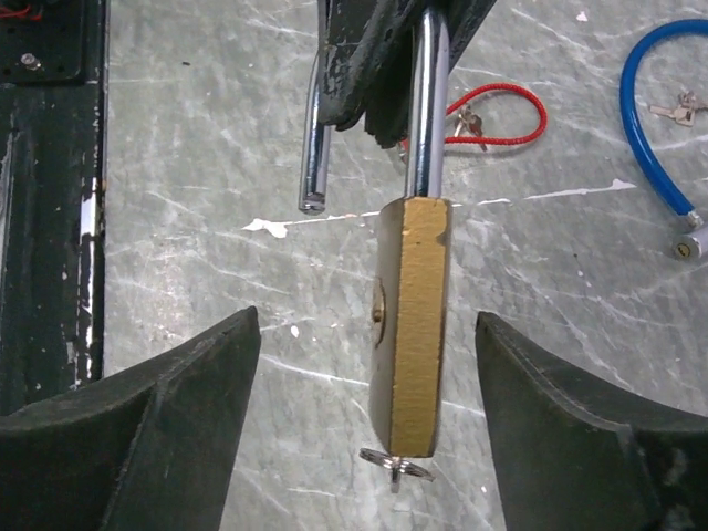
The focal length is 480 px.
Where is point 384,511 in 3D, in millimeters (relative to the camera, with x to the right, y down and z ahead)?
(21, 165, 321)

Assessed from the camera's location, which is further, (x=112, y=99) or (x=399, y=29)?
(x=112, y=99)

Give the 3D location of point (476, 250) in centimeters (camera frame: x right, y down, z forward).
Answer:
(9.7, -1.2, 37.5)

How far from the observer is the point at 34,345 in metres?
0.347

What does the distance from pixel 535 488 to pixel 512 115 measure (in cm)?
38.1

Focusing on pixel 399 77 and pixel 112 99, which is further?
pixel 112 99

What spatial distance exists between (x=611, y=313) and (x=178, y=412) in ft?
1.169

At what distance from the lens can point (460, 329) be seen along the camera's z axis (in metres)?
0.357

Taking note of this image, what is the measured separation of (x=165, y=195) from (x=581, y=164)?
1.129 ft

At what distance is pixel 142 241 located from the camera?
37.2cm

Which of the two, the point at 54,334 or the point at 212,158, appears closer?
the point at 54,334

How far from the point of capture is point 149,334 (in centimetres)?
35.2

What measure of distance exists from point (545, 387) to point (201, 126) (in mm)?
379

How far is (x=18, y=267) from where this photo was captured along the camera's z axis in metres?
0.363

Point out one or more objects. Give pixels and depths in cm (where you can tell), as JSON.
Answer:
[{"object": "tiny silver key", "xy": [396, 466]}, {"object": "brass padlock", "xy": [412, 321], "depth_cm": 9.2}]

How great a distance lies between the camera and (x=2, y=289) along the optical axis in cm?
35.7

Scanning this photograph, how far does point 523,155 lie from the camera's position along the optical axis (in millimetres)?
401

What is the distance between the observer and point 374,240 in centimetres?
37.6
